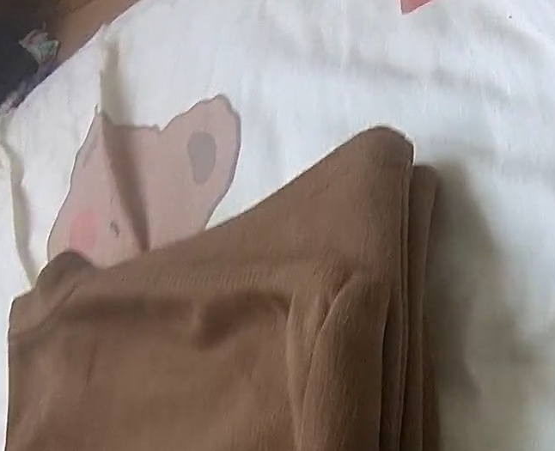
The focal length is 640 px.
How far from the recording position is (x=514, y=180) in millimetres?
189

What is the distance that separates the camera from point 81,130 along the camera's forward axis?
1.454 ft

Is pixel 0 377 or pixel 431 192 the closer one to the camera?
pixel 431 192

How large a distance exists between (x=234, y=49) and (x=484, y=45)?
16.1 cm

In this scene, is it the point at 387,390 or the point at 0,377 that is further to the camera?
the point at 0,377

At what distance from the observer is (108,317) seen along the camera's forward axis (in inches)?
10.75

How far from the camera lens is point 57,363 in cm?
30.0

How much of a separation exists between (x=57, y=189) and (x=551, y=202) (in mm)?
349

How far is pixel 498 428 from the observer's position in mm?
160

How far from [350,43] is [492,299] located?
0.148 meters

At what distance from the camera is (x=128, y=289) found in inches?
10.14

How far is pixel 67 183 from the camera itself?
0.422 m

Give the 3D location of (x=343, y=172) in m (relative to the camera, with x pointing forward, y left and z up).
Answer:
(0.203, -0.021, 0.017)

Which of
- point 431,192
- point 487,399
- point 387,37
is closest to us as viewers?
point 487,399

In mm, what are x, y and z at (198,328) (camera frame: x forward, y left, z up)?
(208, 27, -34)

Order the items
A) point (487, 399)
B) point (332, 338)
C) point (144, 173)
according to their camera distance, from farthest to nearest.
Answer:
point (144, 173) > point (487, 399) > point (332, 338)

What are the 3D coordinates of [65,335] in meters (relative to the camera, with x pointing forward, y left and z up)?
(0.297, 0.105, -0.050)

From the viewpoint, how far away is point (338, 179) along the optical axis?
20.2 cm

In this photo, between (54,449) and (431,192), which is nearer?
(431,192)

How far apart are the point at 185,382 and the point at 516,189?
4.96 inches

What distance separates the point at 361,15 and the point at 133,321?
0.549 ft

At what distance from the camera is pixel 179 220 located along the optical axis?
31.4 cm

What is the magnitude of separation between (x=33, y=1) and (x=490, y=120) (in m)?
0.637
